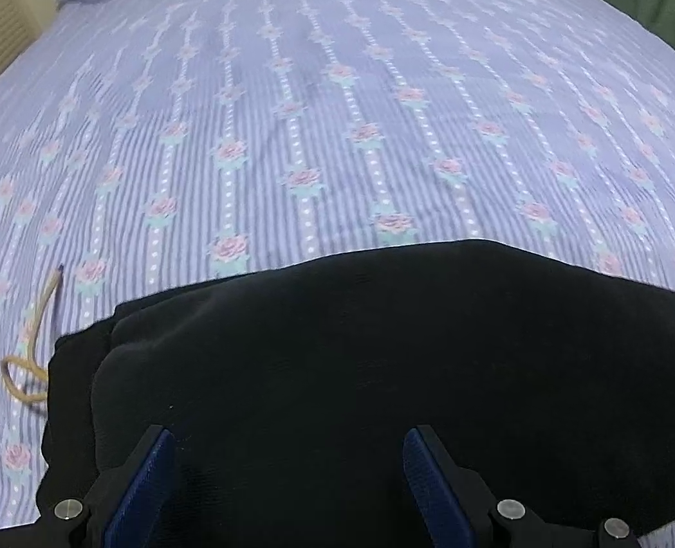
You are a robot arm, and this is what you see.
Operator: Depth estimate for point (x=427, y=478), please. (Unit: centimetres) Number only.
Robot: 9.2
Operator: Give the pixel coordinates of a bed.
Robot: (x=325, y=104)
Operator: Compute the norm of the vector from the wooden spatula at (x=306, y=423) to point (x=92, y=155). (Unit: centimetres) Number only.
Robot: Not in frame
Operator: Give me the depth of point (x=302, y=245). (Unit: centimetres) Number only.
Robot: 23.6
